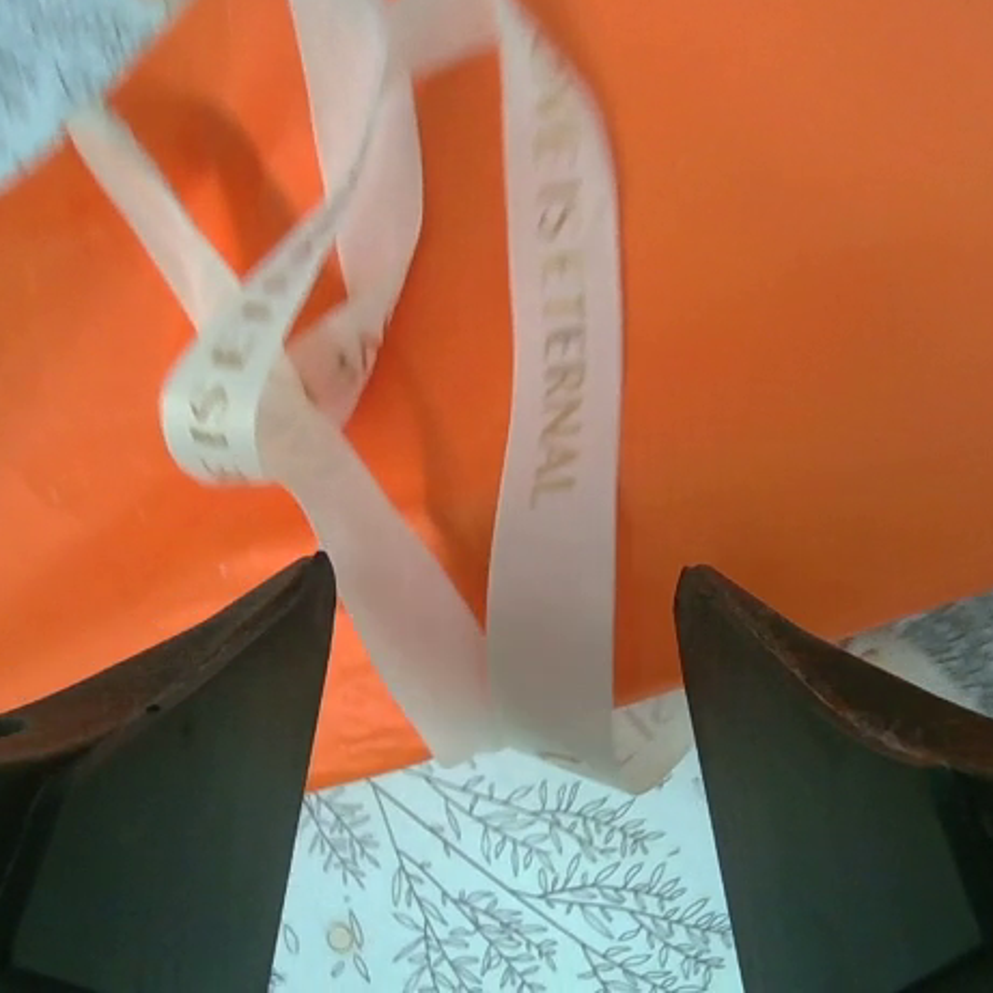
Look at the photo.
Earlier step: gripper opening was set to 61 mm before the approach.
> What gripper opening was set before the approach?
61 mm
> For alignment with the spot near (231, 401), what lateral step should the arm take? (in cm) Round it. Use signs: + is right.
-5
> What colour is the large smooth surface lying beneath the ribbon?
It is bright orange.
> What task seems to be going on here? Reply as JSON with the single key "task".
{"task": "handling a printed ribbon"}
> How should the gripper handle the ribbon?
Pinch it gently between the fingers and lift slowly so it doesn't snag or crease.
